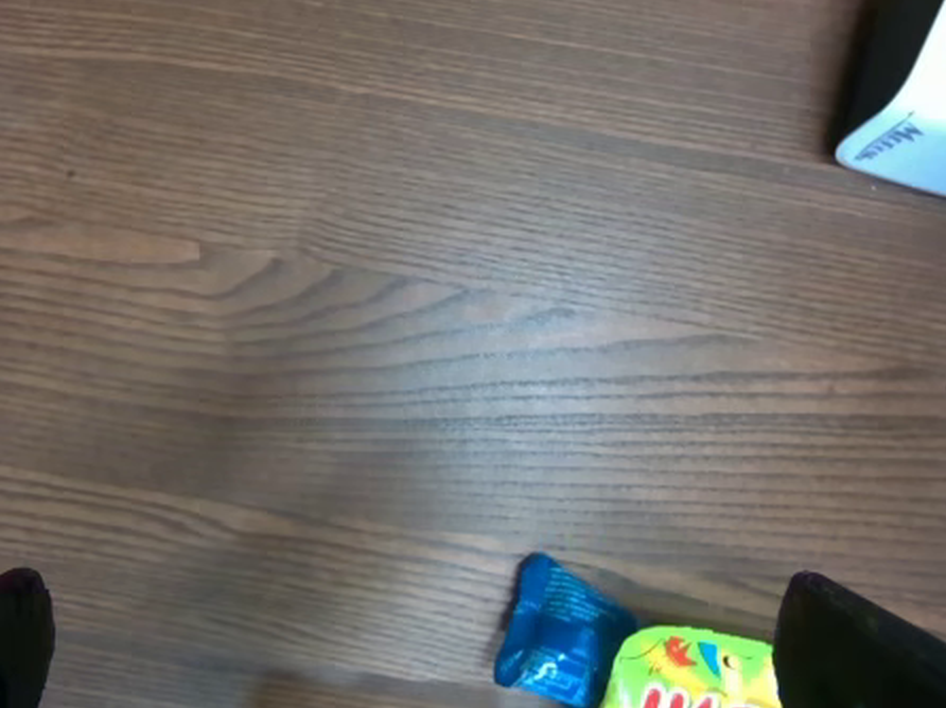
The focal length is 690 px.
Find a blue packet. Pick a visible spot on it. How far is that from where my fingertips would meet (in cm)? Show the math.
Where the fingertips would meet: at (397, 611), depth ≈ 9.5 cm
Blue packet: at (569, 628), depth ≈ 31.2 cm
Ahead = object depth - fingertip depth = 31.2 - 9.5 = 21.7 cm
Right of the fingertips ≈ 7.6 cm
Down from the fingertips ≈ 8.5 cm
Distance = √(ahead² + right² + down²) = √(21.7² + 7.6² + 8.5²) = 24.5 cm
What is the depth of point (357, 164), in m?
0.34
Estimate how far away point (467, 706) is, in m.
0.33
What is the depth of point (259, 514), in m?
0.33
